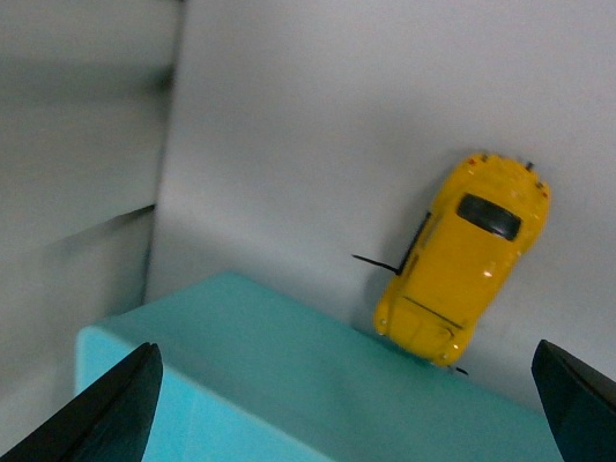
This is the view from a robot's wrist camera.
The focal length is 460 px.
(1) Tell me how wide the toy is.
Solution: 4.0 cm
(2) What's your best estimate of how long the toy is?
Solution: 9.8 cm
